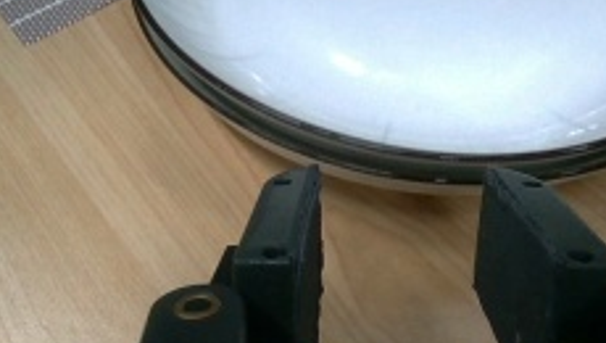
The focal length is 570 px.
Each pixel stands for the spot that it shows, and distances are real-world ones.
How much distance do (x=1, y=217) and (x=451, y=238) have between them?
0.122 m

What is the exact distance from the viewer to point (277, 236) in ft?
0.260

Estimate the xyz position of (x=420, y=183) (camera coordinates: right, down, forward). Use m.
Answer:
(0.026, 0.003, 0.122)

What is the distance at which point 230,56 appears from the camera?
0.163 metres

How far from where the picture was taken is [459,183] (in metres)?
0.121

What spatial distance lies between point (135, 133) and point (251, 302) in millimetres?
112

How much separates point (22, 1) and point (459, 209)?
167 mm

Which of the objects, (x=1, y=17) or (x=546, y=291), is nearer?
(x=546, y=291)

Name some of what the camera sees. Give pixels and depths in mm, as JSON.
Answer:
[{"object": "wide plate", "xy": [446, 3], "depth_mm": 186}]

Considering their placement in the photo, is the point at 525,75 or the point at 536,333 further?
the point at 525,75

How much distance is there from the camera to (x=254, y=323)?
74 millimetres

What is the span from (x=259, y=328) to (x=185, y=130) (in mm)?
108

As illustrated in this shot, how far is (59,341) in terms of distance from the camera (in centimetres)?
14.0

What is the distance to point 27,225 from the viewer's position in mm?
159

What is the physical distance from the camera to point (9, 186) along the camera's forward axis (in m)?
0.166

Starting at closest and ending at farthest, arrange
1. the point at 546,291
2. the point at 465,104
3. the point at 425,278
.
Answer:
the point at 546,291 < the point at 425,278 < the point at 465,104

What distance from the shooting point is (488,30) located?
7.03 inches

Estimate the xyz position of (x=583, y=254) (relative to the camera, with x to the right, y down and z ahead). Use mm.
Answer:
(36, 11, 71)
